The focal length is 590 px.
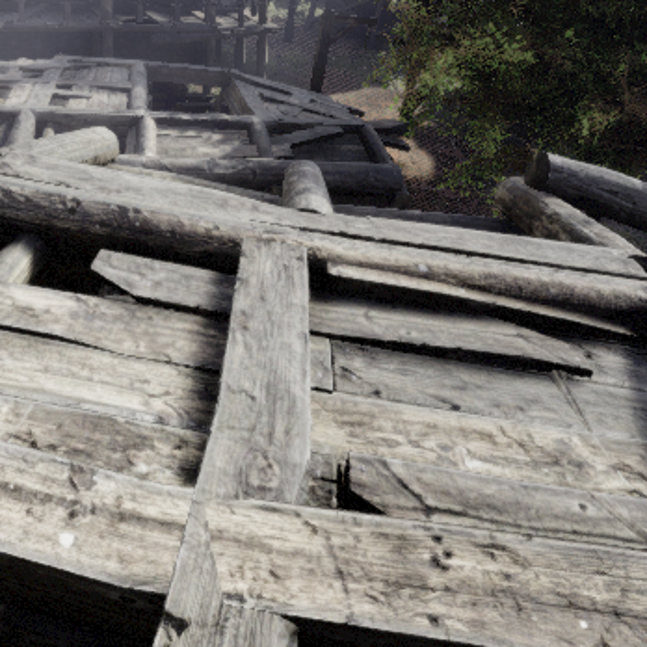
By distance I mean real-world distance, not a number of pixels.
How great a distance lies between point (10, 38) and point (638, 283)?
2278 centimetres

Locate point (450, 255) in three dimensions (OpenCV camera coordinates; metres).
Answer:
(0.74, -0.42, 3.77)

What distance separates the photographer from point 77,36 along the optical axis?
817 inches

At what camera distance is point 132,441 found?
2.26 meters

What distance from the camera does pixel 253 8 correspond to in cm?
2362

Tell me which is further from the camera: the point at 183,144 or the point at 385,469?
the point at 183,144

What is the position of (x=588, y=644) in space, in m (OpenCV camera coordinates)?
(0.72, 0.89, 1.93)

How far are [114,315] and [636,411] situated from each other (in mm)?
2585

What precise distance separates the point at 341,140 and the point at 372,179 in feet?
6.33

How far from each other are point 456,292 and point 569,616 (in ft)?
6.20

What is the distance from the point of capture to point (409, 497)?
231 cm

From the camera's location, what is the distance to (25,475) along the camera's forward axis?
1908mm

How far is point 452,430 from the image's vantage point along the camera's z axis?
278 cm

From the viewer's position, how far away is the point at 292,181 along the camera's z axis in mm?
5218

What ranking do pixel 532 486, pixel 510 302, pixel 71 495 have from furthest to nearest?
pixel 510 302 → pixel 532 486 → pixel 71 495

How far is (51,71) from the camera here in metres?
12.4

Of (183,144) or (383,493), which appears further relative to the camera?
(183,144)

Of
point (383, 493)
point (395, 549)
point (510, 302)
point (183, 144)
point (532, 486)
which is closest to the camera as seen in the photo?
point (395, 549)

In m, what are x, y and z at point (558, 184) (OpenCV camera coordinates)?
(2.08, -1.28, 5.79)

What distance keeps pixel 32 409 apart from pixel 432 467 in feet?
5.22

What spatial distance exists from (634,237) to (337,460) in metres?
19.4

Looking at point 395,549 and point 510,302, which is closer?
point 395,549

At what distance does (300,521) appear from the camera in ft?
6.74
